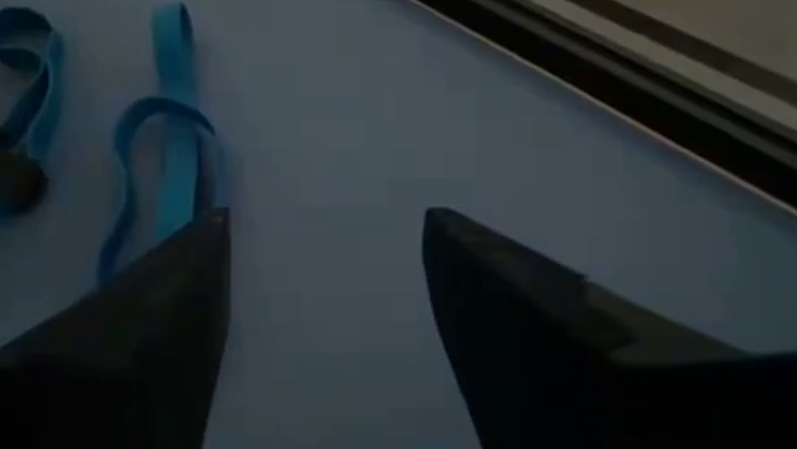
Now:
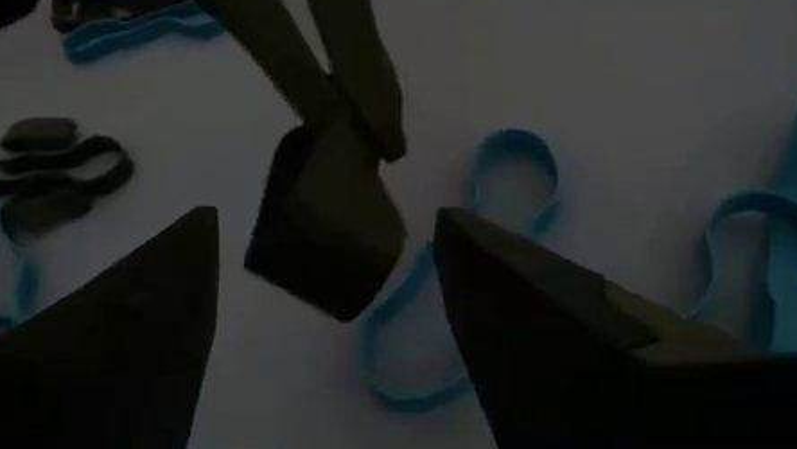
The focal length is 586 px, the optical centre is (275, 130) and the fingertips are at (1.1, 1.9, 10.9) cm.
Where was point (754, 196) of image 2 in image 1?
[153, 100]
